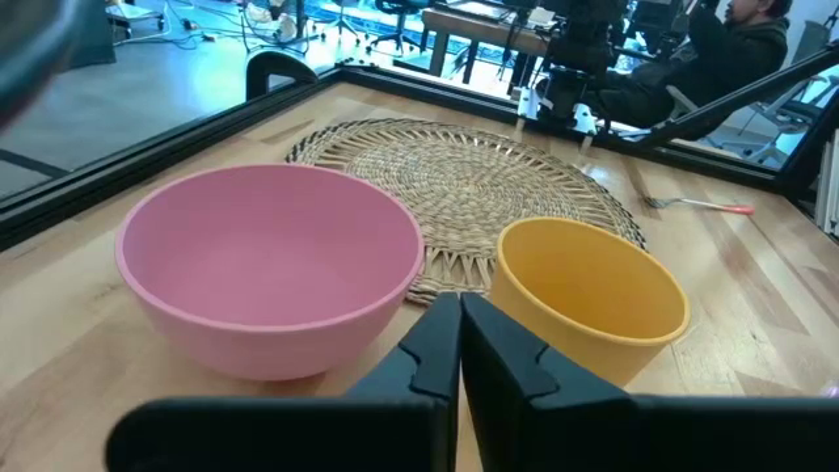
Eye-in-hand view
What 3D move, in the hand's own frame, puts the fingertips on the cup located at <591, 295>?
right 7.7 cm, then down 4.7 cm, then forward 10.0 cm

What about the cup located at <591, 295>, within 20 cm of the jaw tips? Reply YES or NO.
YES

